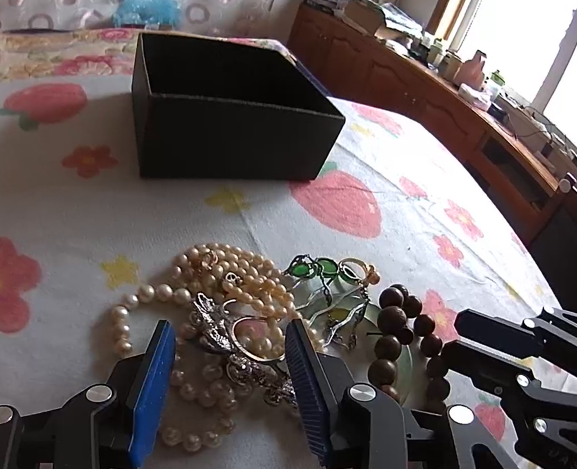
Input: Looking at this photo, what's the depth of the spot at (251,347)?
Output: 13.3 cm
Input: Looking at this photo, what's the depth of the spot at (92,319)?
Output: 12.3 cm
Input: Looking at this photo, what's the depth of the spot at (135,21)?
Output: 146.5 cm
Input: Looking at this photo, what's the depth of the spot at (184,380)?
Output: 12.0 cm
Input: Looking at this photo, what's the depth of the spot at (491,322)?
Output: 17.0 cm
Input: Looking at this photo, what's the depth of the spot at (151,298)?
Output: 13.7 cm
